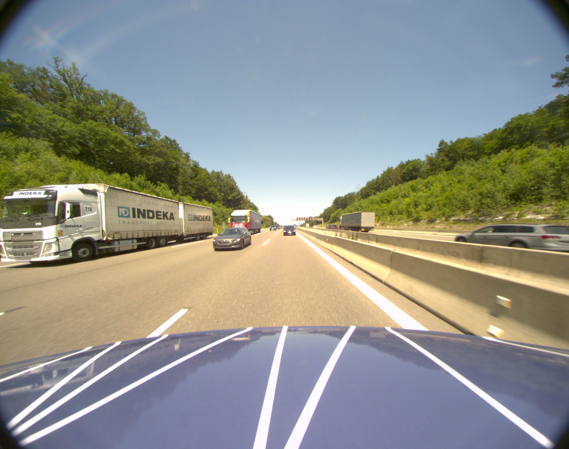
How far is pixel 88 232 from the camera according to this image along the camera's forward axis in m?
10.0

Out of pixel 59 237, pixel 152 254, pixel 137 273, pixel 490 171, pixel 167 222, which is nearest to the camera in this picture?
pixel 137 273

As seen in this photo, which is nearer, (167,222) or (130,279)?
(130,279)

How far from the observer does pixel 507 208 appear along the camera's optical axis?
29608 mm

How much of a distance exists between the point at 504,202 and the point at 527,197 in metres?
2.30

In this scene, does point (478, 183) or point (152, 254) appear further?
point (478, 183)

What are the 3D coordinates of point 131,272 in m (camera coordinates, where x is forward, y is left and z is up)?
(7.67, 5.93, -1.77)

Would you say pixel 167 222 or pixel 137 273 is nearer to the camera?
pixel 137 273

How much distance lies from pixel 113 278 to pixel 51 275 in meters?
3.16

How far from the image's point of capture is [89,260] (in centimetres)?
1009

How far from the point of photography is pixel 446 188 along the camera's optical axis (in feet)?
152

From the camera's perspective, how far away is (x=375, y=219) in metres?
35.6

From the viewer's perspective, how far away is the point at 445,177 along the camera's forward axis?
52352 millimetres

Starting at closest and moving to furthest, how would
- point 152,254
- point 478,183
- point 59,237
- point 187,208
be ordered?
1. point 59,237
2. point 152,254
3. point 187,208
4. point 478,183

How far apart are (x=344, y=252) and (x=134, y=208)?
1340 centimetres

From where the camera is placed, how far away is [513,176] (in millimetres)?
32277

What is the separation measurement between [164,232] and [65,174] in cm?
1953

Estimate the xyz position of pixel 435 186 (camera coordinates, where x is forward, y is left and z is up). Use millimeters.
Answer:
(50005, -37543, 10167)

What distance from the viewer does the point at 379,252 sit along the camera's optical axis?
1030 cm

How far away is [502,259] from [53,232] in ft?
51.4

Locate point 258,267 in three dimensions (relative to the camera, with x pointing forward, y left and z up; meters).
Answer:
(7.97, 1.06, -1.61)

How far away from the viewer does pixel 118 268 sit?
859 centimetres

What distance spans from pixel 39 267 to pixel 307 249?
1352 cm
